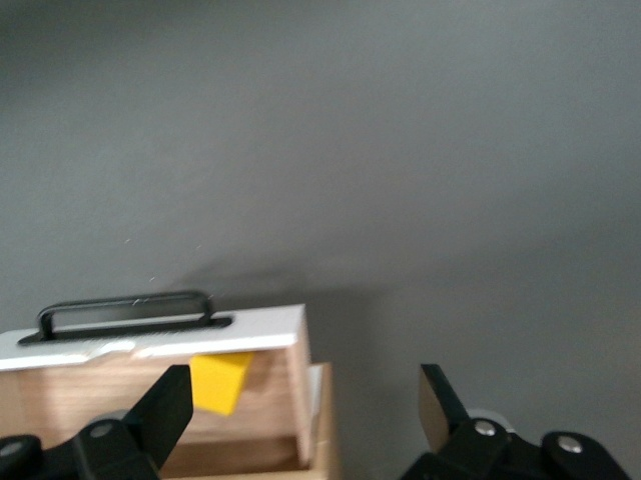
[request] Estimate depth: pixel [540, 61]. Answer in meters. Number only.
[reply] 0.451
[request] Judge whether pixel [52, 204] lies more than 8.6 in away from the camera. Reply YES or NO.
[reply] YES.
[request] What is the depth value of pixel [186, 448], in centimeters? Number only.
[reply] 39.8
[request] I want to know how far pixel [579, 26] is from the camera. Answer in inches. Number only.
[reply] 17.5
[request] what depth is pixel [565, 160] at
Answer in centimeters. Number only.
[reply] 47.1
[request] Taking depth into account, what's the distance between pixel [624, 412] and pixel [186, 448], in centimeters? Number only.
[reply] 57.1
